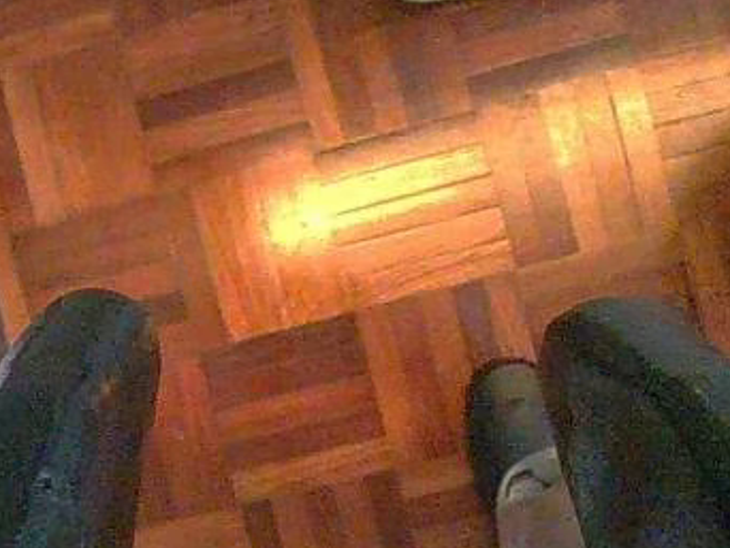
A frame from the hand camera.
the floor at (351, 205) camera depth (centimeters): 65.8
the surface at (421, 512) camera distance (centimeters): 65.9
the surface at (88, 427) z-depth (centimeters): 7.0
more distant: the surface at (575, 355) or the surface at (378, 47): surface at (378, 47)
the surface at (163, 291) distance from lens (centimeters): 66.1
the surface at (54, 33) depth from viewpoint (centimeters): 66.2
